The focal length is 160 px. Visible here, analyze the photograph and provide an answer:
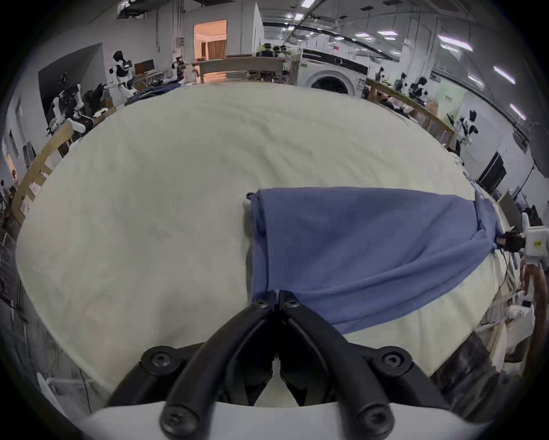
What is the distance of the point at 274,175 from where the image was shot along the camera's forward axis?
176mm

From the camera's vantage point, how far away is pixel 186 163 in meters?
0.179

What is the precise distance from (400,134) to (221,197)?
2.009 feet

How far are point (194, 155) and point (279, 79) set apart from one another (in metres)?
1.640

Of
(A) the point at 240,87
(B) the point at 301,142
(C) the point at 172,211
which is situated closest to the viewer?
(C) the point at 172,211

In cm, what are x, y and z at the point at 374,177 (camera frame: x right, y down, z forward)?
(14.3, -6.1, 20.2)

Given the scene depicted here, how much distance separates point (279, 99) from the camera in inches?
15.86

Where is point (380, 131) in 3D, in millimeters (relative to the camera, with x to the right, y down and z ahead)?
(298, -251, 356)

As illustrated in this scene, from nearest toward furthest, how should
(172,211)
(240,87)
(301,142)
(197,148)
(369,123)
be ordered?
1. (172,211)
2. (197,148)
3. (301,142)
4. (369,123)
5. (240,87)

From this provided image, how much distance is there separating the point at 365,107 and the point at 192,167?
77.7 cm

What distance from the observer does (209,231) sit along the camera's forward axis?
0.435 feet

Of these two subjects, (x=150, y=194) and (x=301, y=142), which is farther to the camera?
(x=301, y=142)

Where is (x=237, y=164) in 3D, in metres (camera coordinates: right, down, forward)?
(-0.043, -0.065, 0.183)

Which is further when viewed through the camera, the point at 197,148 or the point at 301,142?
the point at 301,142

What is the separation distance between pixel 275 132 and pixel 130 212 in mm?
235

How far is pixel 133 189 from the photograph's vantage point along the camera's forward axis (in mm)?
149

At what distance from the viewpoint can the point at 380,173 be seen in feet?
0.701

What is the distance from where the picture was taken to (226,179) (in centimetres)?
16.8

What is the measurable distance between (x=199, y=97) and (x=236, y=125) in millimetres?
317

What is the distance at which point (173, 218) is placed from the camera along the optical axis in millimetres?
135

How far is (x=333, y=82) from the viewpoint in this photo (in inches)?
39.31

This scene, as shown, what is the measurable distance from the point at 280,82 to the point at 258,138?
1.586 meters
